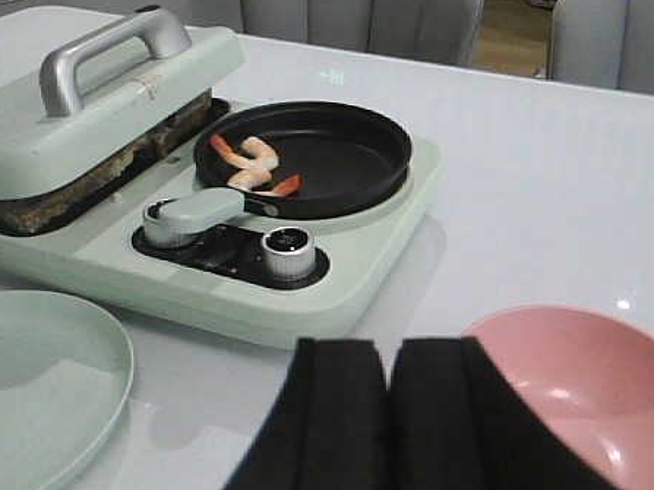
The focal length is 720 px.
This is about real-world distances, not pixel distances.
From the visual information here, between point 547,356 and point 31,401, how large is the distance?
0.298 m

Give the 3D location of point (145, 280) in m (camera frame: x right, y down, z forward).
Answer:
(-0.108, 0.021, 0.444)

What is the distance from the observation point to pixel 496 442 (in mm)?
82

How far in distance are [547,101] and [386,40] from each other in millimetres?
637

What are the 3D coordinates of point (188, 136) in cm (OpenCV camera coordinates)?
(-11.5, -9.0, 60.5)

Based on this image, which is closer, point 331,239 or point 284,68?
point 331,239

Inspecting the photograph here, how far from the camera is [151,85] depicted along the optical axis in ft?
1.690

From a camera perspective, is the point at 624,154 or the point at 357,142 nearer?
the point at 357,142

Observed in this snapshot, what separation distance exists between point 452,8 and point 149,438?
1.005m

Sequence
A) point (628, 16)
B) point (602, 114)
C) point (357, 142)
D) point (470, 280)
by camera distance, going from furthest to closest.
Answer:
1. point (628, 16)
2. point (602, 114)
3. point (357, 142)
4. point (470, 280)

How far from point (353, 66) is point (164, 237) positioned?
513 mm

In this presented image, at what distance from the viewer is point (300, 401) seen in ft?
0.308

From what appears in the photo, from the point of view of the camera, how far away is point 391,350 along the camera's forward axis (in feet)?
1.538

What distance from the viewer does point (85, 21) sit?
1.056 meters

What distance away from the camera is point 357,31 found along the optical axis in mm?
1413

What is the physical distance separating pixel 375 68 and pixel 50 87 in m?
0.507

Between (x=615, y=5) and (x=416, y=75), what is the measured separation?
1.629 feet

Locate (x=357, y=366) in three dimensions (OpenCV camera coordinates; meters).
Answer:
(0.004, 0.017, 0.101)

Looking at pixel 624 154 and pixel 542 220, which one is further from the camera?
pixel 624 154

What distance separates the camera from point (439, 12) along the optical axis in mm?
1252

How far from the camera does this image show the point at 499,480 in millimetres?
76

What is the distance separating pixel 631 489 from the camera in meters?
0.362

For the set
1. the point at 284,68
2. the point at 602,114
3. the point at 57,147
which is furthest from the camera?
the point at 284,68
